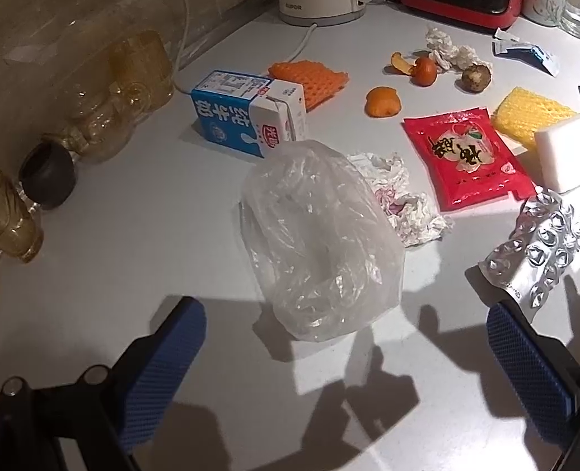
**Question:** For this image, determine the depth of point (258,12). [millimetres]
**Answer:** Roughly 525 millimetres.

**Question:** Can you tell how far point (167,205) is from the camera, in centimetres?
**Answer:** Roughly 31.3 centimetres.

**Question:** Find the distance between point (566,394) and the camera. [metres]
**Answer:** Roughly 0.054 metres.

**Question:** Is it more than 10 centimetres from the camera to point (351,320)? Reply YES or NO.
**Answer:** YES.

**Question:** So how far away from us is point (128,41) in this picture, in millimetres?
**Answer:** Roughly 351 millimetres.

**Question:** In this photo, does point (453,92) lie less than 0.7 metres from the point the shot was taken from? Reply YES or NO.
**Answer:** YES.

